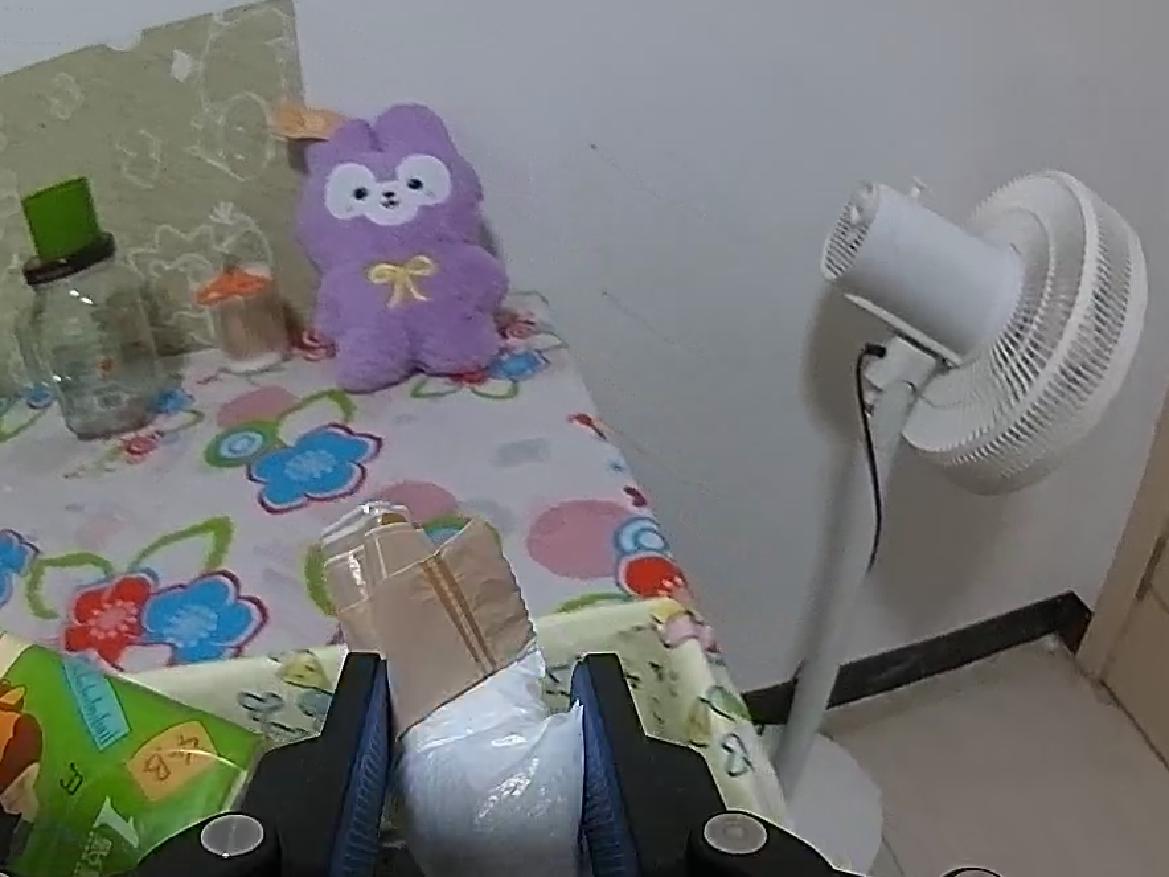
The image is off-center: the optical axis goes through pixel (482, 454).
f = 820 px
1. Along the camera axes (x right, y down, z forward), how far is the white floor fan from the camera in each direction? Give signed values in inches.
(16.5, -5.0, 20.7)
2. Output the position of the purple plush bunny relative to the camera: x, y, z in inches, axes x right, y down, z forward.
(-2.5, -6.9, 21.4)
